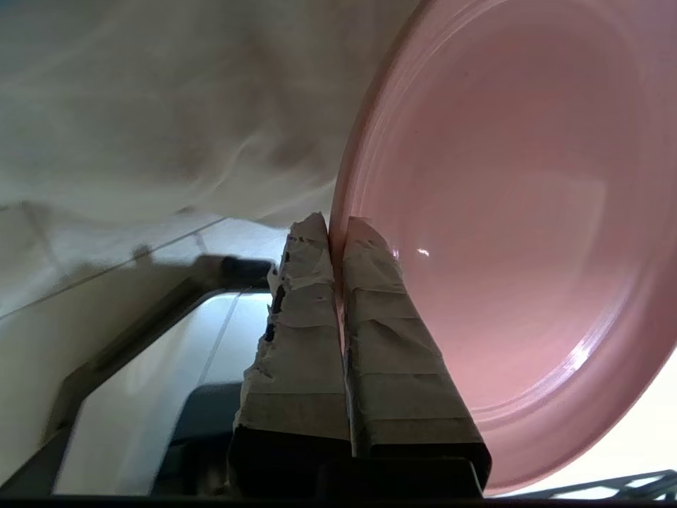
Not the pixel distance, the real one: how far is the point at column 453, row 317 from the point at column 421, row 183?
5.9 cm
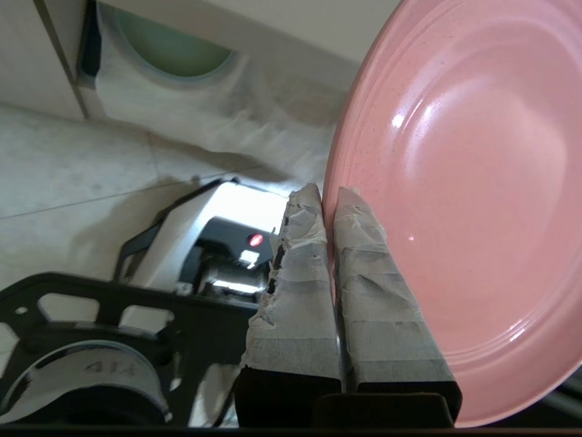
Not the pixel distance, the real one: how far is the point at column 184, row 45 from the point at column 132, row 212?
58.4 cm
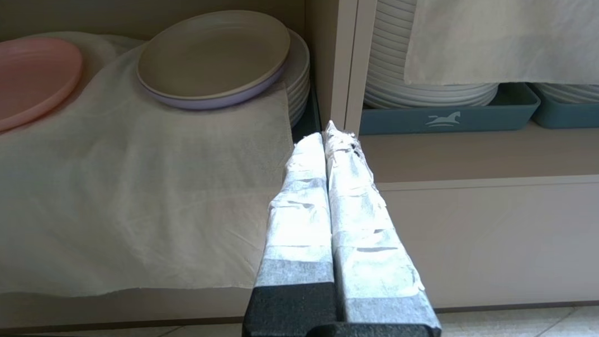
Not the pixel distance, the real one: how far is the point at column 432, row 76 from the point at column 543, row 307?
56.6 cm
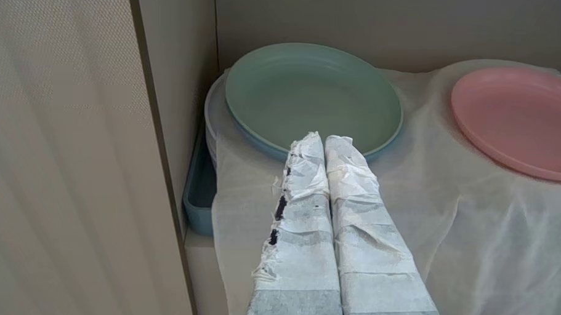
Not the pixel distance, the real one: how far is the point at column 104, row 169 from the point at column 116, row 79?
8.4 cm
